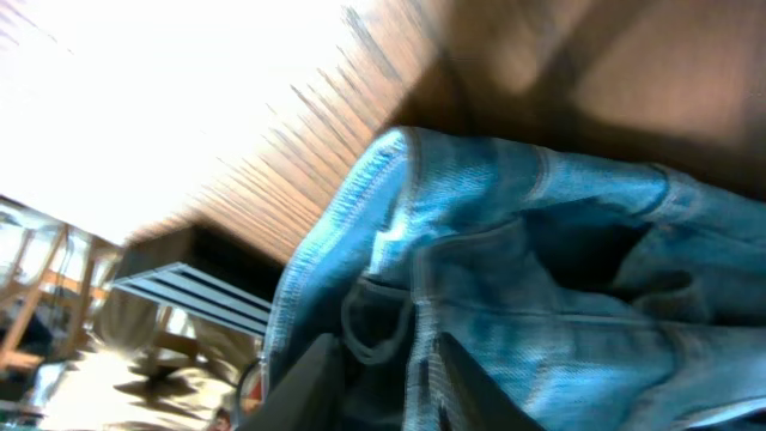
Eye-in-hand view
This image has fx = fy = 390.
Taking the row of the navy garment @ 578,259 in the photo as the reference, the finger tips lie below it.
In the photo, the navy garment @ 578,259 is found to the right of the gripper.
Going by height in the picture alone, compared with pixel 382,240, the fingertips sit lower.
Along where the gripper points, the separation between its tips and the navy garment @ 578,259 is 50 mm.
